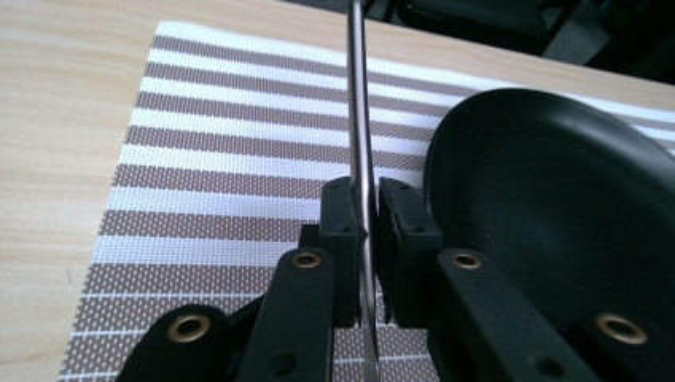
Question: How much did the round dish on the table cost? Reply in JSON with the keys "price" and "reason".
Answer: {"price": null, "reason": "The photo doesn't show what the dish cost."}

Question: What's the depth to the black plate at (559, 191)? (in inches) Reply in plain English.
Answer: About 7.9 inches.

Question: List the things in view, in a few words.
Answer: Gripper, thin metal object, black plate, striped placemat, wooden table

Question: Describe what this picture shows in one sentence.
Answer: A black gripper holds a thin, shiny metal object upright over a brown and white striped placemat, beside a black plate on a light wooden table.

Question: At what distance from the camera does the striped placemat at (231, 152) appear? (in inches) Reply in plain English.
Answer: About 6.6 inches.

